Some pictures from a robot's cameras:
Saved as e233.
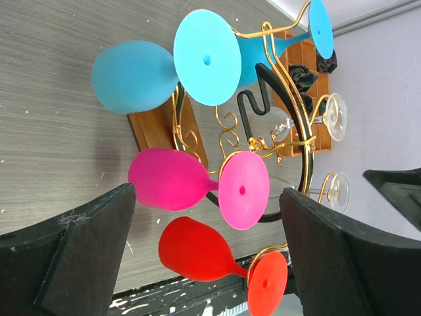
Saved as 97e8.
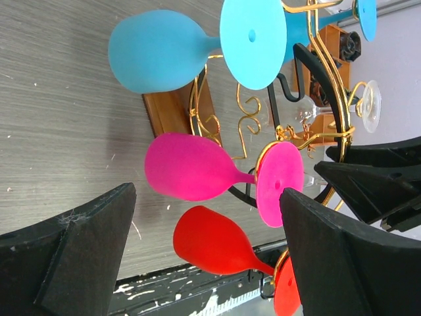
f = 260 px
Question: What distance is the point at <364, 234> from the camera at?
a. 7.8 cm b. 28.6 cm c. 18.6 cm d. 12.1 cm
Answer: a. 7.8 cm

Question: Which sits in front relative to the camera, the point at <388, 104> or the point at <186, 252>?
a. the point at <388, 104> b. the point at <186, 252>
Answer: b. the point at <186, 252>

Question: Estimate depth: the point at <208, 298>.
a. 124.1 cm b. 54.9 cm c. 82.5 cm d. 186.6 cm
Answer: b. 54.9 cm

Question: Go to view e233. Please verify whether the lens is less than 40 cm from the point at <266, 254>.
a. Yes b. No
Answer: a. Yes

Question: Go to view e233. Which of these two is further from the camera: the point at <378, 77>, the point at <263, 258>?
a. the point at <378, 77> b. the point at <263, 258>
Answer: a. the point at <378, 77>

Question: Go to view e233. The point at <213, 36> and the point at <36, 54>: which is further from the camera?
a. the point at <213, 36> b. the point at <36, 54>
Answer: b. the point at <36, 54>

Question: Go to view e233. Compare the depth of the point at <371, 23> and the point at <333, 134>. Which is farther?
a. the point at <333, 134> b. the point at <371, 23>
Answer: b. the point at <371, 23>

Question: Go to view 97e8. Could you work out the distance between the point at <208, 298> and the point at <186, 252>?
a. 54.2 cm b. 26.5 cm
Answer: b. 26.5 cm

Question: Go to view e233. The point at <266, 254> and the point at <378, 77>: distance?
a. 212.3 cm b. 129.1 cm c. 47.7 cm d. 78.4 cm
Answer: d. 78.4 cm

